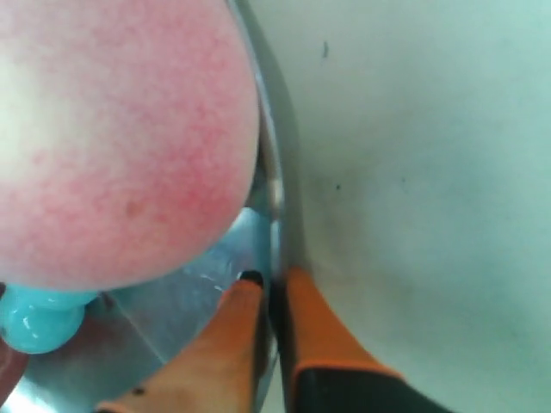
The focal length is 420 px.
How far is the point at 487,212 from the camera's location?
0.345ft

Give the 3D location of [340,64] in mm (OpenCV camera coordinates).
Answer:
(18, -33, 114)

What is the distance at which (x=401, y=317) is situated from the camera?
12.2cm

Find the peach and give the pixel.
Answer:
(121,129)

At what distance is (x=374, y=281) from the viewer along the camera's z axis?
12.4 centimetres

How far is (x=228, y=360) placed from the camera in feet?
0.239

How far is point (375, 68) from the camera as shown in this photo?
0.110 metres

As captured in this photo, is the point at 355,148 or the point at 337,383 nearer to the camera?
the point at 337,383

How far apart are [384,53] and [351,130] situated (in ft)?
0.069

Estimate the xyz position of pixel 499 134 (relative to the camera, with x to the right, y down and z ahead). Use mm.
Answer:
(53, -13, 100)

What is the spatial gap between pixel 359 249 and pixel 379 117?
38mm

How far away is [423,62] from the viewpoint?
10.5cm

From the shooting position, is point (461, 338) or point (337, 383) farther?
point (461, 338)

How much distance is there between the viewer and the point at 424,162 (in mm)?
110

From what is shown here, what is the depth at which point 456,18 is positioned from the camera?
0.329 feet

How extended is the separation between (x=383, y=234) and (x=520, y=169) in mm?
37
